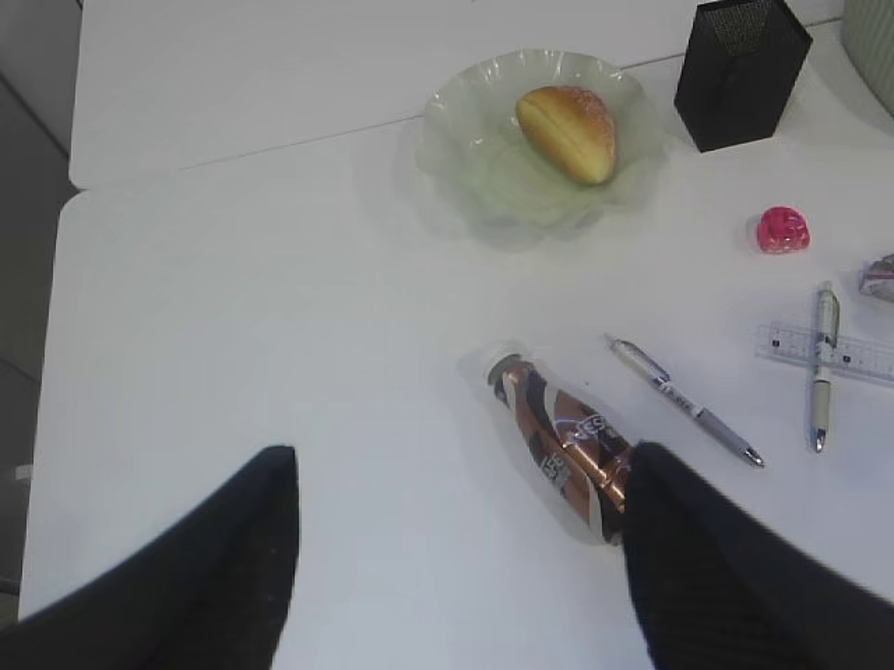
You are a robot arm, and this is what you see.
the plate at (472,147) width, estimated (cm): 21.3
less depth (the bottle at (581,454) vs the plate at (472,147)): bottle
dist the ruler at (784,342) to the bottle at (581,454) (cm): 20.1
